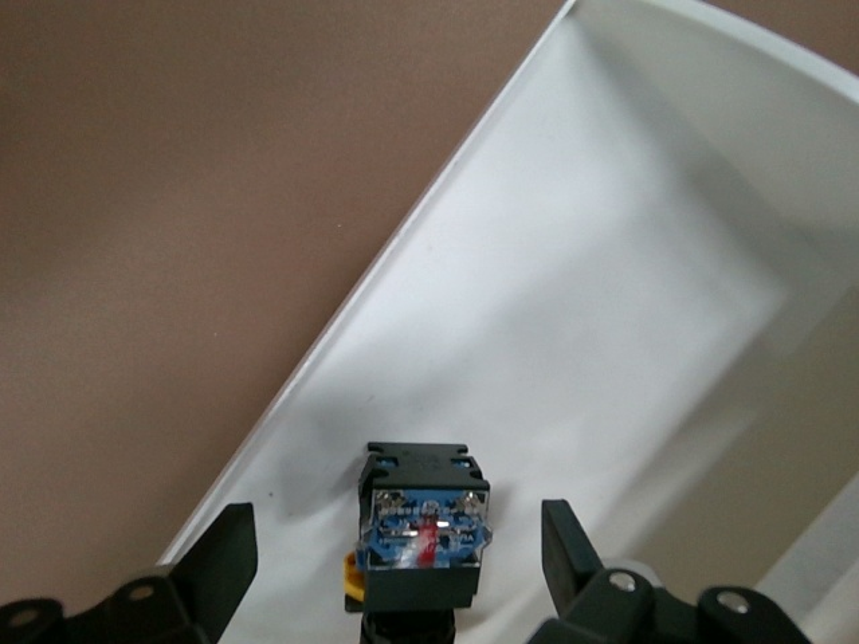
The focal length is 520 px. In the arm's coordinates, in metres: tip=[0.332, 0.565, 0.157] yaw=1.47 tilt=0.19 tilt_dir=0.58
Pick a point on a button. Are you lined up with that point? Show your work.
Button: at (422, 517)
Where the gripper would land: (398, 513)
Offset right in the image ≈ 0.006 m
Offset up in the image ≈ 0.011 m
Image right, in the arm's axes = (cos(yaw), sin(yaw)) = (cos(1.47), sin(1.47)) = (0.101, 0.995)
Image up, in the arm's axes = (-sin(yaw), cos(yaw)) = (-0.995, 0.101)
Move = offset right × image right + offset up × image up = 0.006 × (0.101, 0.995) + 0.011 × (-0.995, 0.101) = (-0.010, 0.007) m
Goal = tip + move = (0.332, 0.565) + (-0.010, 0.007) = (0.322, 0.572) m
Length of the move = √((-0.010)² + 0.007²) = 0.012 m
Lined up (within 0.02 m)? 0.012 < 0.02, so yes
